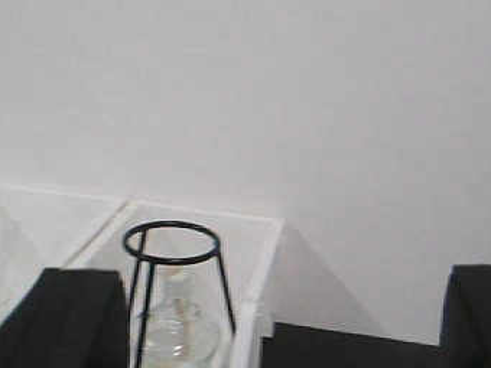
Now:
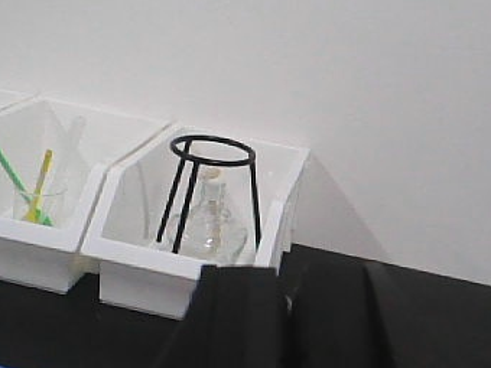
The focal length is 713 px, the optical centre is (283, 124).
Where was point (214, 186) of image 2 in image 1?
[177, 283]
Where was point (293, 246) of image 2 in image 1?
[277, 327]
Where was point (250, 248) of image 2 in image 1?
[225, 346]
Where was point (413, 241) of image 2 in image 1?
[406, 313]
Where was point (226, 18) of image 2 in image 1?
[180, 84]
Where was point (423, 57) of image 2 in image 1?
[401, 112]
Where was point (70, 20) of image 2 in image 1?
[8, 98]
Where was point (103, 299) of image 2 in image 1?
out of view
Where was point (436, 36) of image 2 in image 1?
[413, 89]
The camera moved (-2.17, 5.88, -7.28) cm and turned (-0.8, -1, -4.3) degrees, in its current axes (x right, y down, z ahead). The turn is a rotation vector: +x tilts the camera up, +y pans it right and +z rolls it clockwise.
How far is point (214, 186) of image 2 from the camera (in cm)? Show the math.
Match in image 1: (177, 283)
Lens distortion: small
Corrected for the turn = (177, 283) rotated by (0.8, 1, 4.3) degrees = (179, 264)
Disparity in y = 264 - 186 = 78 px
Pixels from centre = 264 - 124 = 140 px
Depth = (focal length * move down - pixels from centre * move ahead) / disparity = (713 * 5.88 - 140 * (-7.28)) / 78 = (4192.44 - (-1019.2)) / 78 = 5211.64 / 78 = 66.8 cm
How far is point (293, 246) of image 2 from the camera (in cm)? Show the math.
Match in image 1: (277, 327)
Lens distortion: small
Corrected for the turn = (277, 327) rotated by (0.8, 1, 4.3) degrees = (275, 316)
Disparity in y = 316 - 246 = 70 px
Pixels from centre = 316 - 124 = 192 px
Depth = (focal length * move down - pixels from centre * move ahead) / disparity = (713 * 5.88 - 192 * (-7.28)) / 70 = (4192.44 - (-1397.76)) / 70 = 5590.2 / 70 = 79.9 cm
